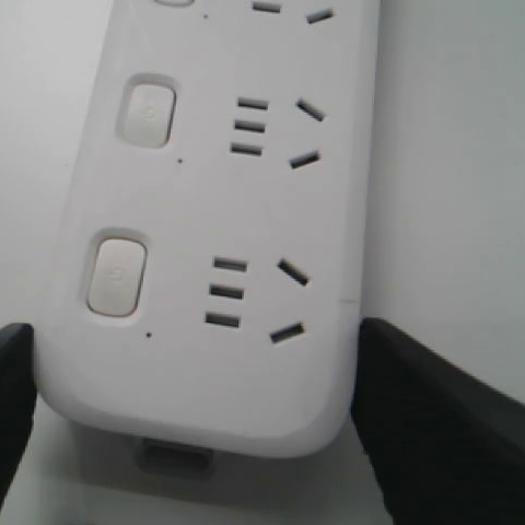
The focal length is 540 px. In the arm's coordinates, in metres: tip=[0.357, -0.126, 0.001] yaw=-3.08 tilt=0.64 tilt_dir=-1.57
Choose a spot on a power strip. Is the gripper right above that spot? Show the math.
Power strip: pixel (203, 273)
Spot straight below the gripper: (191, 383)
Gap right in the picture ≈ 0.001 m
Gap up in the picture ≈ 0.023 m
Picture right, in the arm's axes = (cos(yaw), sin(yaw)) = (cos(-3.08), sin(-3.08)) = (-0.998, -0.062)
Picture up, in the arm's axes = (-sin(yaw), cos(yaw)) = (0.062, -0.998)
Move = gap right * picture right + gap up * picture up = 0.001 * (-0.998, -0.062) + 0.023 * (0.062, -0.998) = (0.000, -0.023) m
Goal = tip + move = (0.357, -0.126) + (0.000, -0.023) = (0.357, -0.149) m
Distance to move = sqrt(0.000^2 + (-0.023)^2) = 0.023 m
Lined up (within 0.02 m)? 0.023 >= 0.02, so no
